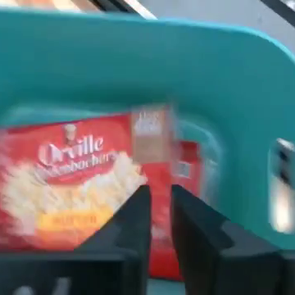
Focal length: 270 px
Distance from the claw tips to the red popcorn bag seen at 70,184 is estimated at 11.8 cm.
